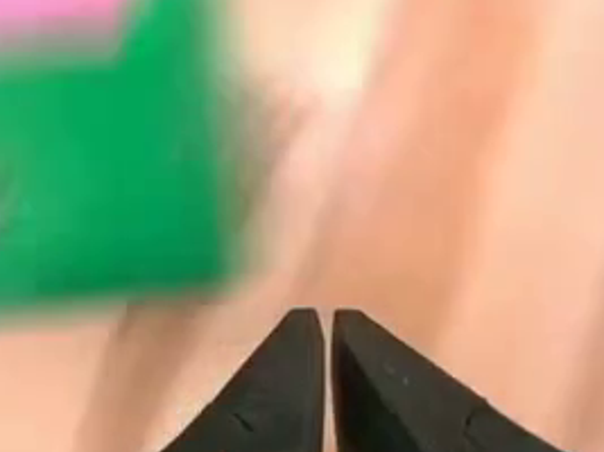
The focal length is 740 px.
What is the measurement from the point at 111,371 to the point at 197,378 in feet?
0.076

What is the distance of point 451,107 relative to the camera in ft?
0.676

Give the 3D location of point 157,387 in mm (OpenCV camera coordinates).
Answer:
(-40, 44, 197)

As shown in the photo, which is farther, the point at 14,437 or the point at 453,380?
the point at 14,437

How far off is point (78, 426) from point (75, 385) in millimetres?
11

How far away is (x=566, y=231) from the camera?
0.701ft

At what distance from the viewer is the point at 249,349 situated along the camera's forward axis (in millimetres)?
201

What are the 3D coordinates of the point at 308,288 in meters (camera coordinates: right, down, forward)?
(0.001, 0.017, 0.202)

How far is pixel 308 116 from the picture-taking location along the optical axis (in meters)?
0.200

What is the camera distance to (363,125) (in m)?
0.202

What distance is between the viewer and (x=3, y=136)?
0.235 ft

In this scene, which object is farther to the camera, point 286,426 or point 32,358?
point 32,358

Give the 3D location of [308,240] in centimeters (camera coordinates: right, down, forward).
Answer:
(0.1, 0.4, 20.2)

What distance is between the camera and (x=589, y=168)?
8.41 inches

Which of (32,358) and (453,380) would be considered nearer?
(453,380)

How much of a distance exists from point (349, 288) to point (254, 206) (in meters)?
0.035

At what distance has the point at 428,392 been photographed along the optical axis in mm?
78

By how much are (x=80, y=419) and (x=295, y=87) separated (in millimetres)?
107

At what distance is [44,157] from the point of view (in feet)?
0.238

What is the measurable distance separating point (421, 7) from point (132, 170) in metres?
0.148
